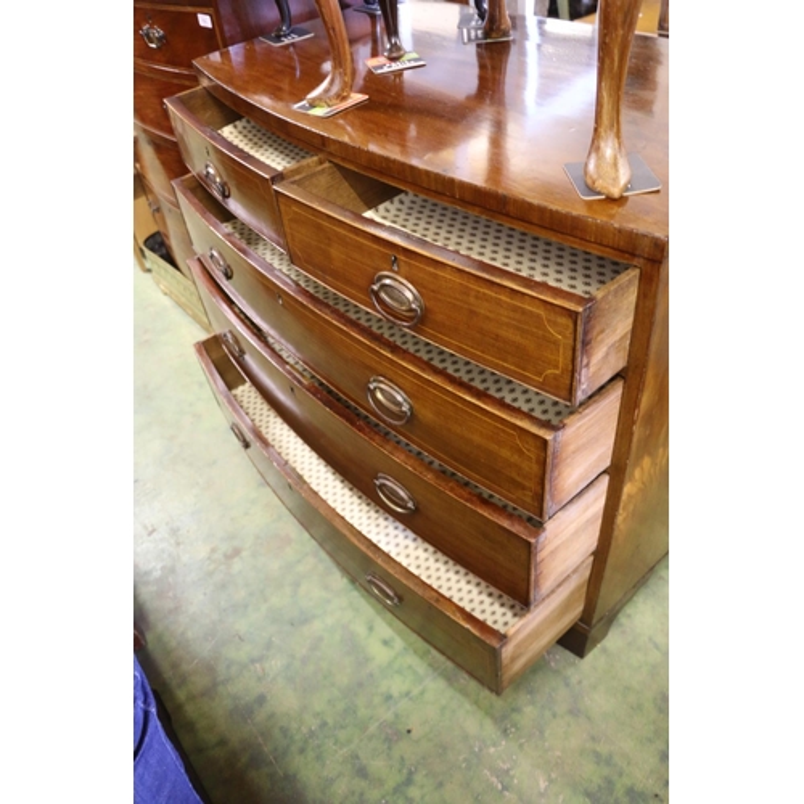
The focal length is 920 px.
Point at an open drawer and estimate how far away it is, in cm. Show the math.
Pixel: (409, 373)
Endpoints: (174, 184), (592, 479)
Size in the image = sqrt((592 - 174)**2 + (479 - 184)**2) = 512 px
Physical size ~ 77.2 cm
Distance = focal length * physical size / size in the image = 920 * 77.2 / 512 = 138.7 cm
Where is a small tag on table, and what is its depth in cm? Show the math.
Pixel: (634, 187)
Endpoints: (571, 180), (656, 179)
Size in the image = sqrt((656 - 571)**2 + (180 - 179)**2) = 85 px
Physical size ~ 10.7 cm
Distance = focal length * physical size / size in the image = 920 * 10.7 / 85 = 115.8 cm
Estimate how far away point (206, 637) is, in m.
1.991
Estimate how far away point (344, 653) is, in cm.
192.4
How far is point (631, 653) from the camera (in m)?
1.846
